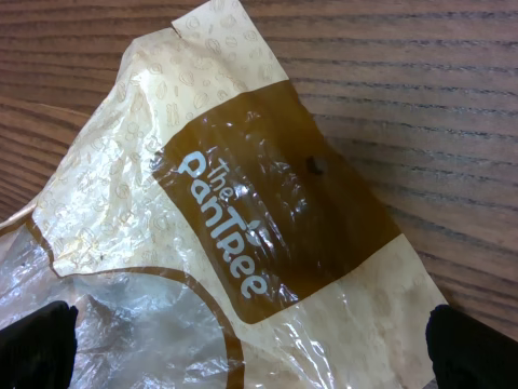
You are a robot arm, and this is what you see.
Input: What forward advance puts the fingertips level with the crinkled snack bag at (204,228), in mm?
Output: 37 mm
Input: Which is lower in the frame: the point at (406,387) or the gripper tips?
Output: the point at (406,387)
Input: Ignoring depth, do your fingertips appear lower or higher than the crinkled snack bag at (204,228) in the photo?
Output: lower
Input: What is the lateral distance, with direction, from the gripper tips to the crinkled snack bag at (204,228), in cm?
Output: 2.0 cm left
